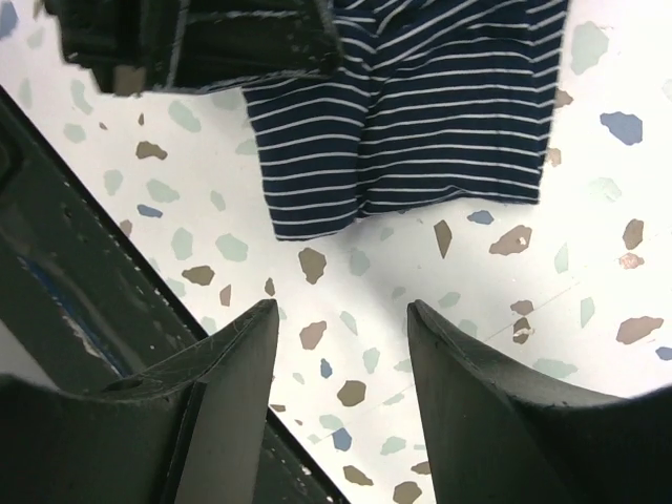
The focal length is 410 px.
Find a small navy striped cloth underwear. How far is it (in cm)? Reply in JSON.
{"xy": [435, 112], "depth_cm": 18.3}
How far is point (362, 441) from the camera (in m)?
0.242
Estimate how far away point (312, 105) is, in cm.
17.0
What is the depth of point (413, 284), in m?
0.213
